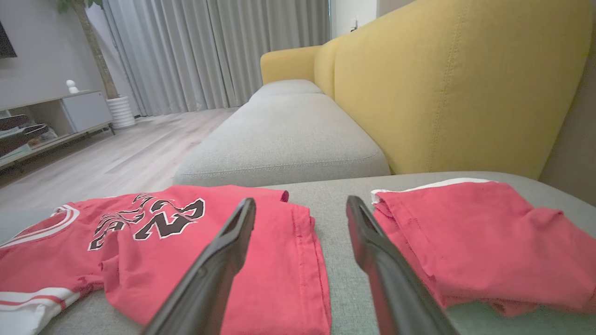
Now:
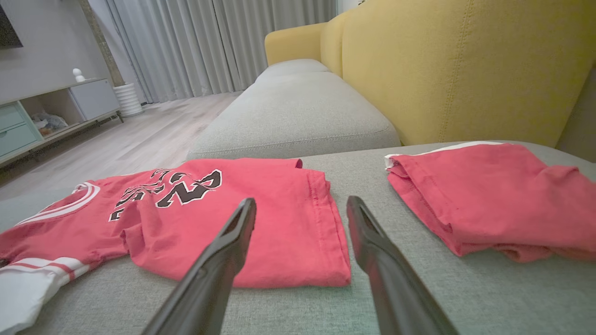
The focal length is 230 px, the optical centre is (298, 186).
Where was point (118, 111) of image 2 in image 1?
[110, 124]
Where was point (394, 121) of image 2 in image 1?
[383, 146]
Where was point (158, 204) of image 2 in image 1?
[136, 235]
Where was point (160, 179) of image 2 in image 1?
[141, 206]
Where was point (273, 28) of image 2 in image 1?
[269, 47]
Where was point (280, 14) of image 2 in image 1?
[276, 35]
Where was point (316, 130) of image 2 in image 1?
[306, 155]
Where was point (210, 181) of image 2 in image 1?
[193, 211]
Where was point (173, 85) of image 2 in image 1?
[168, 99]
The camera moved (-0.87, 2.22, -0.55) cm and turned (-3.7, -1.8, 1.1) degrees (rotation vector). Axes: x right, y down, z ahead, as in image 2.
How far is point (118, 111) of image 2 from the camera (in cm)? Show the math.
Same point in image 1: (110, 124)
Lens distortion: small
With the camera's turn undone = (110, 124) rotated by (3.7, 1.8, -1.1) degrees = (117, 113)
Parallax in y = 113 - 111 = 2 px, too small to triangulate
Depth by eye: about 251.6 cm
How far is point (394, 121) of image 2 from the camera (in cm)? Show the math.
Same point in image 1: (383, 146)
Lens distortion: small
With the camera's turn undone = (383, 146) rotated by (3.7, 1.8, -1.1) degrees = (392, 128)
Parallax in y = 128 - 121 = 7 px, too small to triangulate
Depth by eye: about 64.9 cm
